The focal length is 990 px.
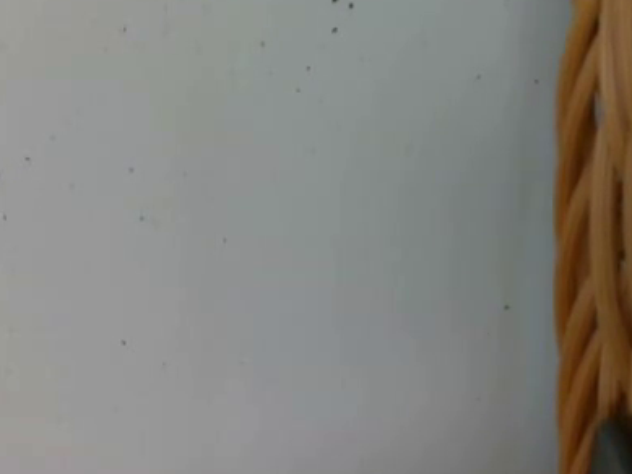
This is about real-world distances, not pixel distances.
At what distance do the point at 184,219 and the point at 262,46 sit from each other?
3.4 cm

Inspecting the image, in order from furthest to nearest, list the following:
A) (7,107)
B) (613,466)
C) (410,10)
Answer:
(410,10), (7,107), (613,466)

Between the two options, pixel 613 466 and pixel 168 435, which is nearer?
pixel 613 466

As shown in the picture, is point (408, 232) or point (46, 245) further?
point (408, 232)

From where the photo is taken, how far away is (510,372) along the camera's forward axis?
222 mm

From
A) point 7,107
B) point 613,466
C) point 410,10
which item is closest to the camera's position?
point 613,466

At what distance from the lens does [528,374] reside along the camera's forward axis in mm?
224

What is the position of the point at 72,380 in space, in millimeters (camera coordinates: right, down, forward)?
(-41, 24, 169)

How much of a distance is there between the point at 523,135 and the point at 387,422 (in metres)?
0.07

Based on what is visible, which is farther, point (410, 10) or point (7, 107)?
point (410, 10)

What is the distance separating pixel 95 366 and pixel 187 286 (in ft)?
0.07

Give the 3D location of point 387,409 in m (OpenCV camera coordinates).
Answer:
(0.015, 0.035, 0.205)

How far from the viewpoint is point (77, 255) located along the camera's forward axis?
16.7cm

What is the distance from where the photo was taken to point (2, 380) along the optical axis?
0.16 m

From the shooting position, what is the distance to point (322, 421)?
197mm

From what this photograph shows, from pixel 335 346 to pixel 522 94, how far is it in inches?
2.68

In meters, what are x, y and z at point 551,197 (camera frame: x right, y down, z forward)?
(0.052, -0.009, 0.221)

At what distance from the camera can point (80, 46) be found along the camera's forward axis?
16.2 cm

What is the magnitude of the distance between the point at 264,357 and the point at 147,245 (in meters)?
0.03

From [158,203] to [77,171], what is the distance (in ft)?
0.05

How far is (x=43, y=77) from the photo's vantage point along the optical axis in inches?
6.29

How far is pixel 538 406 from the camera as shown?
0.23 metres

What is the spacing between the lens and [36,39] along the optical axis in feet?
0.52
